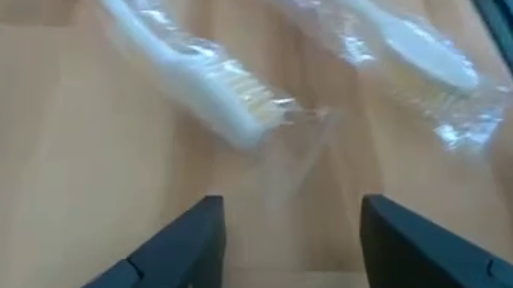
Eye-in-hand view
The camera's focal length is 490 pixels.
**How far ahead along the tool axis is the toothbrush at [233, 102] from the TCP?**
Looks like 0.027 m.

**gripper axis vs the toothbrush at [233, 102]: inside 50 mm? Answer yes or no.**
yes

